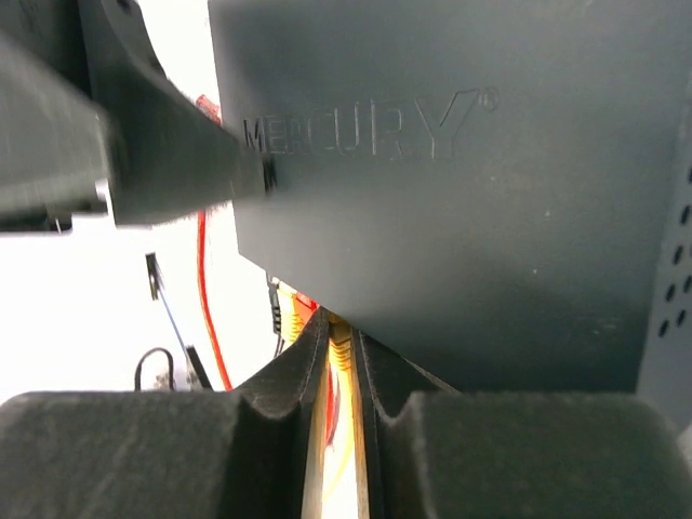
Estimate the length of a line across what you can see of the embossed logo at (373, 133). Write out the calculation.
Physical size ≈ 1.1 cm
Opposite edges: (370, 100), (375, 155)
Size in the image = √((375 - 370)² + (155 - 100)²) = 55 px
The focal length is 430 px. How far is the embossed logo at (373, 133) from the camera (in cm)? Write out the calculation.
Distance from the camera = focal length · physical size / size in the image = 430 · 1.1 / 55 = 8.6 cm
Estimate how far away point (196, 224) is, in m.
0.353
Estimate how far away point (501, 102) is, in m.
0.063
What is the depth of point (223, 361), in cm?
37.0
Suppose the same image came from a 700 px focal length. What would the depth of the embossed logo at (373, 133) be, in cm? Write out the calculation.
Distance from the camera = focal length · physical size / size in the image = 700 · 1.1 / 55 = 14.0 cm
